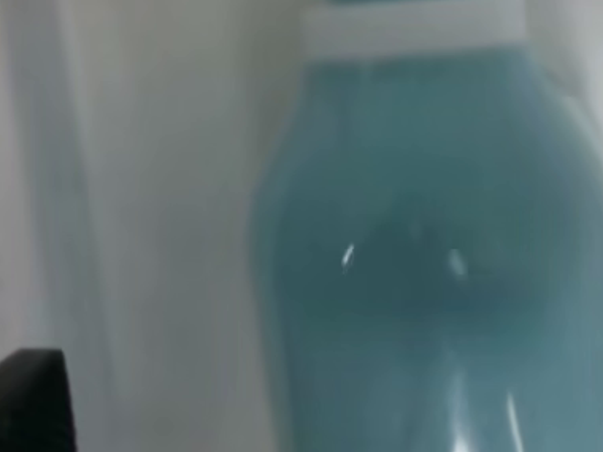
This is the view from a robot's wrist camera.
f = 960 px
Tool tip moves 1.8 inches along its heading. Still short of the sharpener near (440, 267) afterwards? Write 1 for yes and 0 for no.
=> 1
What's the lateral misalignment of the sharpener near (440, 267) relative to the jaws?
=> The off-center distance of the sharpener near (440, 267) from the gripper centerline is 0.4 inches right.
